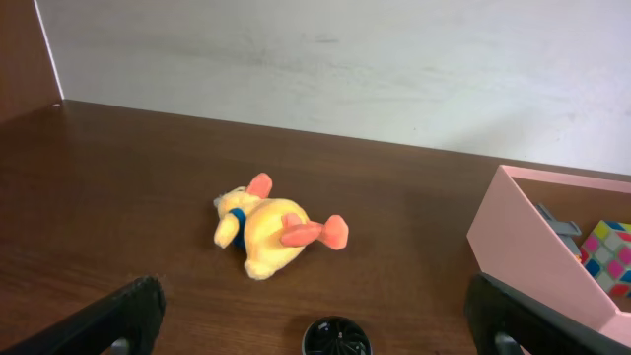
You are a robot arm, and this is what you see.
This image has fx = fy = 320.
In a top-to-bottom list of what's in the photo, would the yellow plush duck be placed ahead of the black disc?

yes

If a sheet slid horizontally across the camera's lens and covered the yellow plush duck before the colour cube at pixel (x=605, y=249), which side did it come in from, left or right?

left

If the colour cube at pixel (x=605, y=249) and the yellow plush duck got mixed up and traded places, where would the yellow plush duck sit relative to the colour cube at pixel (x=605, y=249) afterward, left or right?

right

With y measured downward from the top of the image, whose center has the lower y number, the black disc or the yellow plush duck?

the yellow plush duck

